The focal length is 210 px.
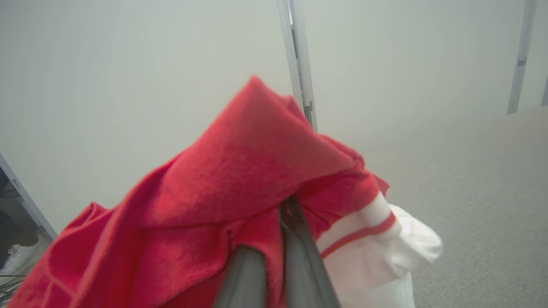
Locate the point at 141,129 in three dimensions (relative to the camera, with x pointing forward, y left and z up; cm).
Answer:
(68.0, 43.2, 13.7)

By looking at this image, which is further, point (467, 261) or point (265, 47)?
point (265, 47)

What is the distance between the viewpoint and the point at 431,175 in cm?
39.5

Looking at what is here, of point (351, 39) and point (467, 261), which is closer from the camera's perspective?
point (467, 261)

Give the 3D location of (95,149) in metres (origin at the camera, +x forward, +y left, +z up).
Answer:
(0.669, 0.578, 0.070)

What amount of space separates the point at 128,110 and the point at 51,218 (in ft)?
1.600

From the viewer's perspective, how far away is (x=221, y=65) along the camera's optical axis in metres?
0.672

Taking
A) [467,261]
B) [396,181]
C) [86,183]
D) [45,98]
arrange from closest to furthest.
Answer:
[467,261], [396,181], [45,98], [86,183]

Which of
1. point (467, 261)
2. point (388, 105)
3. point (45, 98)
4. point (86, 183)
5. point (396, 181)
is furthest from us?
point (388, 105)

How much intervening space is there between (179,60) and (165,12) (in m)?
0.128

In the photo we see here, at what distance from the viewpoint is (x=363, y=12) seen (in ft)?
2.312

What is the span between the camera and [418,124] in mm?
914

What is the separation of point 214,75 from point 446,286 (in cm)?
73.5

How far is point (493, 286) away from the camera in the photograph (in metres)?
0.200

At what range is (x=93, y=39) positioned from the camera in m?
0.569

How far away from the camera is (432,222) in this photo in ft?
0.960

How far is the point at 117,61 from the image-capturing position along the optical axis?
602 millimetres

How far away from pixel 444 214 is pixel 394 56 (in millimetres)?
722

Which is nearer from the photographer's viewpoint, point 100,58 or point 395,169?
point 395,169

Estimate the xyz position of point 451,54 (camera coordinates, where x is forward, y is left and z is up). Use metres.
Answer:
(0.823, -0.722, 0.473)

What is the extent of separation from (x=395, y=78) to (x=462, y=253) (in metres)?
0.781

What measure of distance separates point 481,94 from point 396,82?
48.4 cm

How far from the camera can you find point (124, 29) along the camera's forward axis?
1.899 ft
